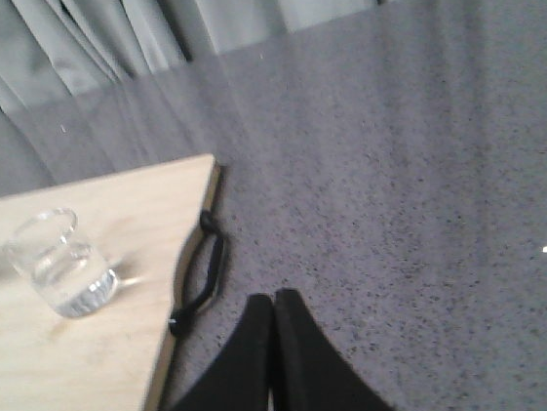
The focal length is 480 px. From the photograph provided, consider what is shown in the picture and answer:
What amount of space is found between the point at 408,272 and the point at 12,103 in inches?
29.20

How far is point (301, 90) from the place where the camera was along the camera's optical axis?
1.734ft

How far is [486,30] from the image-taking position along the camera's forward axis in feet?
1.660

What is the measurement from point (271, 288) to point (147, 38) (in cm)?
53.7

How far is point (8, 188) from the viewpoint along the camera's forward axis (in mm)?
552

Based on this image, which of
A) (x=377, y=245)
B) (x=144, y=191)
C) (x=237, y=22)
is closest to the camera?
(x=377, y=245)

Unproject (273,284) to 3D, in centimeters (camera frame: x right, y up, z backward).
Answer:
(0.0, -5.2, -31.6)

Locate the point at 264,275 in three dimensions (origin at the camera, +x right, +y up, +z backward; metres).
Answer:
(-0.006, -0.047, -0.324)

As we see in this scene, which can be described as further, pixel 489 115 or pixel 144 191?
pixel 144 191

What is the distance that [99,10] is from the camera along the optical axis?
0.696 metres

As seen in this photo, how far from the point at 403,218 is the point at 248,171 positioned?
0.158 metres

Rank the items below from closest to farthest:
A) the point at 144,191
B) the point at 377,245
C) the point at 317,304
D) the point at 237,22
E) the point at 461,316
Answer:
the point at 461,316 < the point at 317,304 < the point at 377,245 < the point at 144,191 < the point at 237,22

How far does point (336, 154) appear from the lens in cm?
41.1

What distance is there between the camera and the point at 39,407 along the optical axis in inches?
10.73

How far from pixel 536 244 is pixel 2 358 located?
1.108 feet

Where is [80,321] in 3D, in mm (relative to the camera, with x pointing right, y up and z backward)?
(-126, -76, -317)

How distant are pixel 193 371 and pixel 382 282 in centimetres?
12.4

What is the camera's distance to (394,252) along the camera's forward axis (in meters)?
0.307

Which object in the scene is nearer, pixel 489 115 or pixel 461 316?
pixel 461 316

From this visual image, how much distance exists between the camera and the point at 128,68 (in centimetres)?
75.2

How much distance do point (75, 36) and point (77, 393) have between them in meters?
0.591

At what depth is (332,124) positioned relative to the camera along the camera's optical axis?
17.79 inches

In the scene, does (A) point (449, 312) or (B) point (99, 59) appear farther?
(B) point (99, 59)
